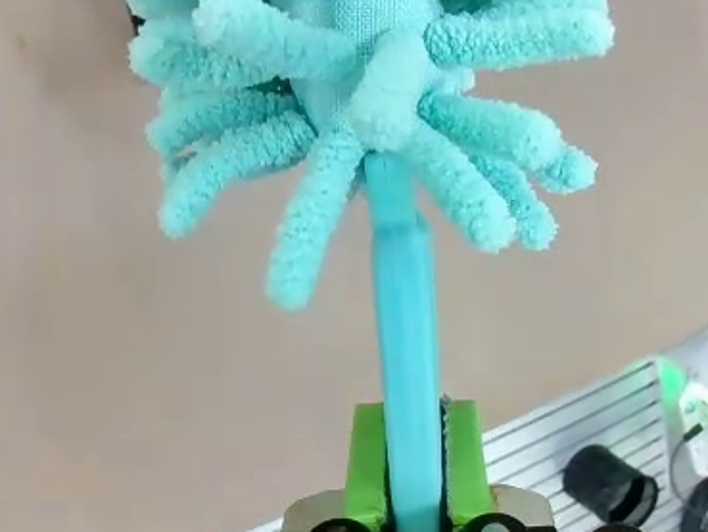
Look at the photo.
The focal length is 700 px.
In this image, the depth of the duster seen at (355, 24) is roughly 0.111 m.
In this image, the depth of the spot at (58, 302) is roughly 0.485 m.
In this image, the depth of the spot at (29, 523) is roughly 0.508 m.
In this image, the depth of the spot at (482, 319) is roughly 0.597 m.
